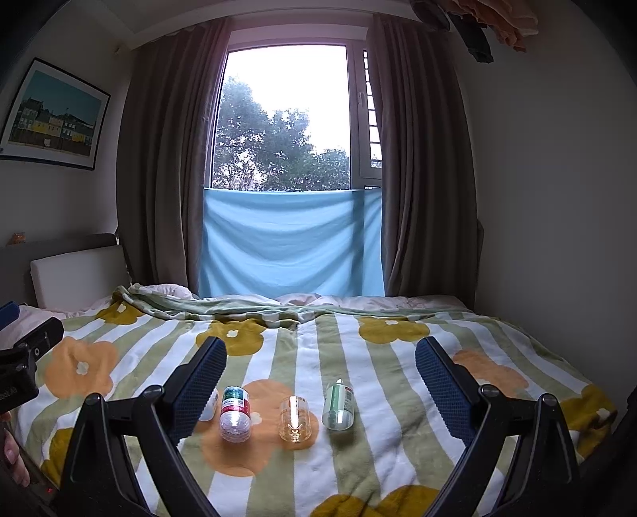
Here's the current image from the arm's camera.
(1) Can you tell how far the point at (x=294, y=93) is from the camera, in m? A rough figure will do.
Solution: 1.30m
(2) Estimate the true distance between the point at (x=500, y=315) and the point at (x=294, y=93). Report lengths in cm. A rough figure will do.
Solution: 177cm
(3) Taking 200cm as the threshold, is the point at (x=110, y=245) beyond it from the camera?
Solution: No
